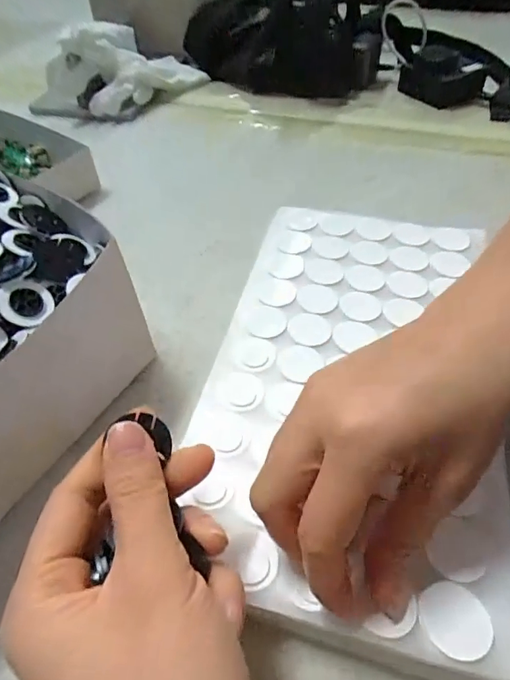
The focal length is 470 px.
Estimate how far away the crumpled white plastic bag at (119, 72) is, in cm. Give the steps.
Endpoints: (47, 65), (209, 80)
True size ≈ 20.1 cm
Apparent size = sqrt((209 - 47)^2 + (80 - 65)^2) = 163 px
Distance = focal length * true size / apparent size = 470 * 20.1 / 163 = 58.0 cm
